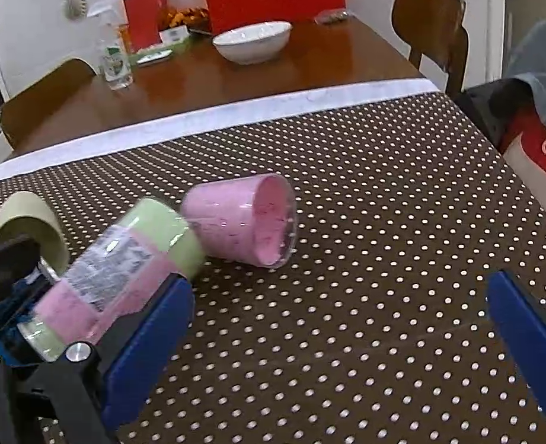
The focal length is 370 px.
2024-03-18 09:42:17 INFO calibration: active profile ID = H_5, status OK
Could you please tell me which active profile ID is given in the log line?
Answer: H_5
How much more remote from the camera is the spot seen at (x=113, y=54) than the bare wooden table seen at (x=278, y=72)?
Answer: approximately 161 mm
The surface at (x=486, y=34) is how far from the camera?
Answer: approximately 1151 mm
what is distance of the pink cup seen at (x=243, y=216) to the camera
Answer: approximately 251 mm
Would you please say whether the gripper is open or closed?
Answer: It looks open
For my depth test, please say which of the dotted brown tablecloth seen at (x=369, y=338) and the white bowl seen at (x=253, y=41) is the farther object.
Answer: the white bowl
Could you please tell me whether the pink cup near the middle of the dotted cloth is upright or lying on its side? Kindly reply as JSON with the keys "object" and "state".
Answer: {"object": "pink cup", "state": "lying on its side"}
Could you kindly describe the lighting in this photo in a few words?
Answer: Bright indoor lighting
